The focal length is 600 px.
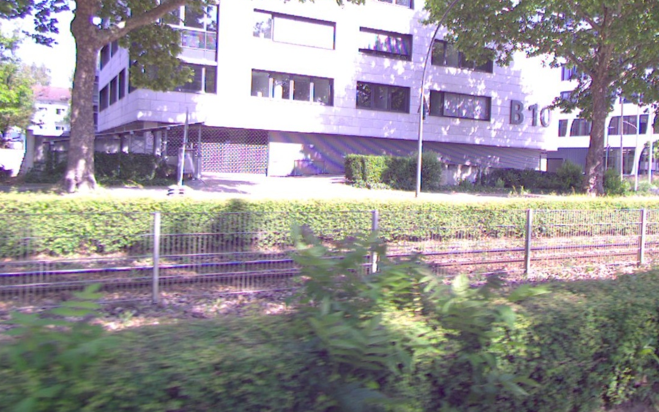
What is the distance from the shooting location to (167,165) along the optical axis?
2581cm

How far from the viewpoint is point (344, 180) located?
28.9 meters

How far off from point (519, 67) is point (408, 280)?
43.3 metres

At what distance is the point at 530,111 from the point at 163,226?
129ft

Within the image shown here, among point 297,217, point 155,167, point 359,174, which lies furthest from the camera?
point 359,174

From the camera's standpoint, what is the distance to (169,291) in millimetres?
6725

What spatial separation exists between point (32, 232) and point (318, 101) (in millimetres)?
28881

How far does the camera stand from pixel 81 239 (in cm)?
872

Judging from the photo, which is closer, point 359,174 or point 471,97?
point 359,174

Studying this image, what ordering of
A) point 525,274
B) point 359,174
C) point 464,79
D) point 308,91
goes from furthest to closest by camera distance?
point 464,79
point 308,91
point 359,174
point 525,274

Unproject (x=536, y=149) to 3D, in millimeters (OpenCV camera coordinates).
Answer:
(15572, -4040, 44226)

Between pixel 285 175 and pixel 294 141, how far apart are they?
3932 millimetres

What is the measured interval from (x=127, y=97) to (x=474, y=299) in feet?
102

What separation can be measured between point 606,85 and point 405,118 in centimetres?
1222

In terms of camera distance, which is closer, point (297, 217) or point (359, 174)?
point (297, 217)

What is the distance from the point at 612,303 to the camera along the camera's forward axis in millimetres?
3453

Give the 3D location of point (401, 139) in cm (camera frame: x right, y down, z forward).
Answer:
(481, -424, 3977)

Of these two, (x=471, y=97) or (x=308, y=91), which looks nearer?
(x=308, y=91)

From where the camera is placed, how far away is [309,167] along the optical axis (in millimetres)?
36980

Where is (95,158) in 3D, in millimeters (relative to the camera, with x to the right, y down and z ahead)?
(-9286, -1841, 24471)

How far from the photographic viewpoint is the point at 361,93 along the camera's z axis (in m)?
41.5

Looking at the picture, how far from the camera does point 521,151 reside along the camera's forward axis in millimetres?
44325

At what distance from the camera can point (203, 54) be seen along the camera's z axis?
33373mm
